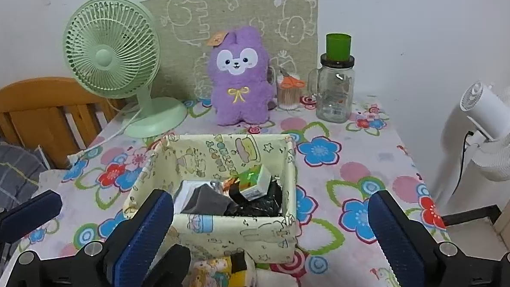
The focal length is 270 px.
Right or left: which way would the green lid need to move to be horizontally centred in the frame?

left

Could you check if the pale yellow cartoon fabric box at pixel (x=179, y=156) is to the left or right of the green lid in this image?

left

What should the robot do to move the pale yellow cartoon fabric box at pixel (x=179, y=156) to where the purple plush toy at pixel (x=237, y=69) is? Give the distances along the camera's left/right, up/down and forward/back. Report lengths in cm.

right 7.1, up 16.8, forward 16.3

